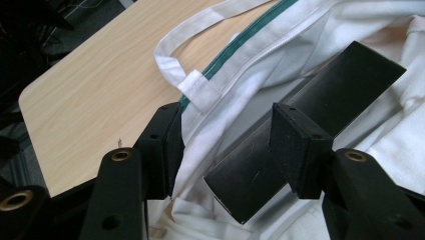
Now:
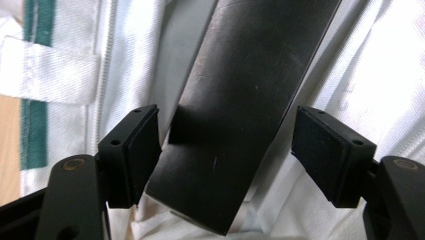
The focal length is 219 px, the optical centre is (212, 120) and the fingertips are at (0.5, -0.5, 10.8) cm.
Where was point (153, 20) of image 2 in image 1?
[251, 92]
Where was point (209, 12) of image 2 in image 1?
[282, 98]
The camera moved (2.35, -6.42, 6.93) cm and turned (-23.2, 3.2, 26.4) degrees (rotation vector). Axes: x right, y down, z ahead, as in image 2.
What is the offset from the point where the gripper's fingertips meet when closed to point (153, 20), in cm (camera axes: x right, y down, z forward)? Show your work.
In image 1: (251, 92)
Lens distortion: small
Without the rotation = (251, 92) rotated by (23.2, -3.2, -26.4) degrees = (203, -20)
Shift in x = 203 - 153 = 50 px
Pixels from centre = 203 - 212 = -9 px
Depth = (focal length * move right - pixels from centre * move ahead) / shift = (219 * 2.35 - (-9) * 6.93) / 50 = (514.65 - (-62.37)) / 50 = 577.02 / 50 = 11.5 cm
Right of the camera = (x - centre x) * depth / focal length = (153 - 212) * 11.5 / 219 = -3.1 cm
Down from the camera = (y - centre y) * depth / focal length = (20 - 120) * 11.5 / 219 = -5.3 cm
From the fingertips = (right, down, depth) - fingertips = (-3.1, -5.3, 11.5) - (0.5, -0.5, 10.8) = (-3.6, -4.8, 0.7) cm
Is that point where the fingertips would close? no
